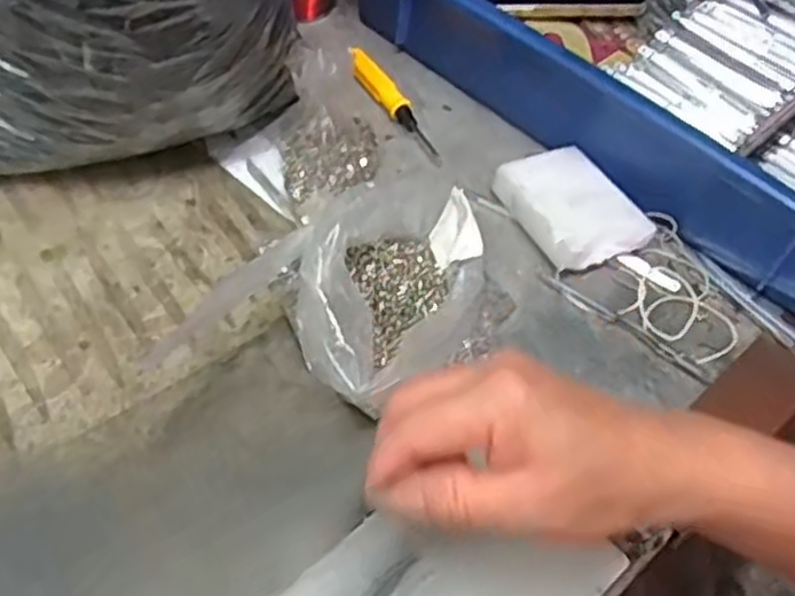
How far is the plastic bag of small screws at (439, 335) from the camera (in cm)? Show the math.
Edge pixels: (300, 350), (477, 224)
Physical size across the view ≈ 11.4 cm
Size in pixels = √((477 - 300)² + (350 - 224)²) = 217 px
Focal length ≈ 810 px
Depth = focal length × physical size / size in pixels = 810 × 11.4 / 217 = 42.6 cm
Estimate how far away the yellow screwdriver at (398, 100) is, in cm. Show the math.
Edge pixels: (348, 52), (439, 155)
Physical size across the view ≈ 9.2 cm
Size in pixels = √((439 - 348)² + (155 - 52)²) = 137 px
Depth = focal length × physical size / size in pixels = 810 × 9.2 / 137 = 54.4 cm
